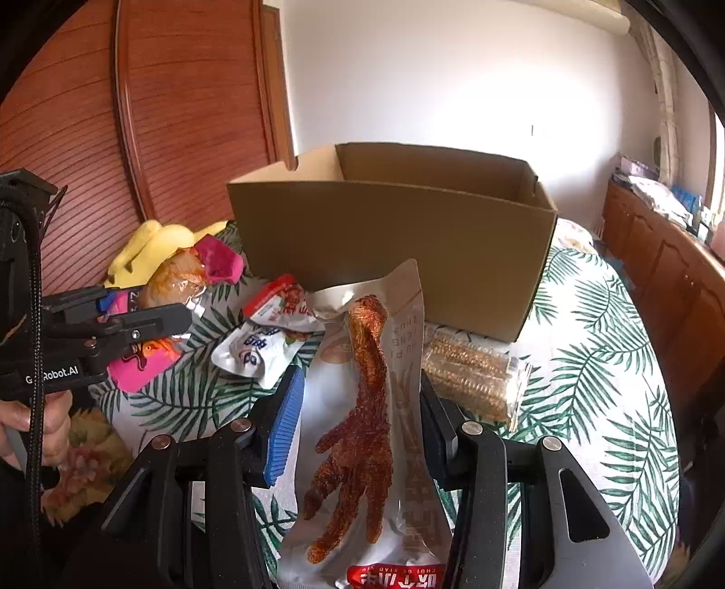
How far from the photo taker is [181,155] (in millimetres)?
734

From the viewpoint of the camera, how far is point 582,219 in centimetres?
153.1

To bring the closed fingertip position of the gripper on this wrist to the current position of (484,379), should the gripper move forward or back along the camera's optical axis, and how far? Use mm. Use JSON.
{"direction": "forward", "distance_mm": 40}

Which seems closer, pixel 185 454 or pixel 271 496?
pixel 185 454

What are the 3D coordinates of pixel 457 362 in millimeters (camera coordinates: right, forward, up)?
(72, 185, -44)

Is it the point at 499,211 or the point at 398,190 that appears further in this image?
the point at 398,190

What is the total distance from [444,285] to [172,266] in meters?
0.196

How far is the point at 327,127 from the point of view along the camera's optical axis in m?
1.894

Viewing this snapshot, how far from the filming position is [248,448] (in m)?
0.070

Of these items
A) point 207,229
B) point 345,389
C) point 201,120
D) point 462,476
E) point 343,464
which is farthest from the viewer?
point 201,120

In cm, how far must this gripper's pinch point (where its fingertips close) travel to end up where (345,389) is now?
1.4

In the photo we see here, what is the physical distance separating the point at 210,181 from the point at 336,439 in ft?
3.571

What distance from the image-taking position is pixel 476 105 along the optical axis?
141.4cm

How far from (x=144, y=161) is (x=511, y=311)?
99.3 cm

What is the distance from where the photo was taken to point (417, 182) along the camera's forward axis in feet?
1.276

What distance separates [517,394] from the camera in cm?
16.5

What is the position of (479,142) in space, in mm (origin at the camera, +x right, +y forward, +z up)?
(863, 1575, 1096)

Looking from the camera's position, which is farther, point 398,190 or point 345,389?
point 398,190

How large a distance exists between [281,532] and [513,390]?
0.174 meters

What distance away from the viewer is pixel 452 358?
188 millimetres

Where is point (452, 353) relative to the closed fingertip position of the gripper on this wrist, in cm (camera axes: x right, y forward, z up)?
(7.0, 6.3, -0.2)

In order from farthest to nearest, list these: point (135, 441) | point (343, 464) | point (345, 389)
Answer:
point (135, 441) > point (345, 389) > point (343, 464)

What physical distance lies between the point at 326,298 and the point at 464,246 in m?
0.106

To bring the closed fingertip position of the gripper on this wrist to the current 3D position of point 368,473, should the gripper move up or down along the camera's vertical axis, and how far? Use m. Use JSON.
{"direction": "down", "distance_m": 0.024}

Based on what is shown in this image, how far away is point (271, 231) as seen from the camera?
0.266 m

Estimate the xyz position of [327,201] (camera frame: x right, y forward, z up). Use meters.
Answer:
(-0.022, 0.214, 0.079)

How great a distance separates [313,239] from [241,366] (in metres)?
0.127
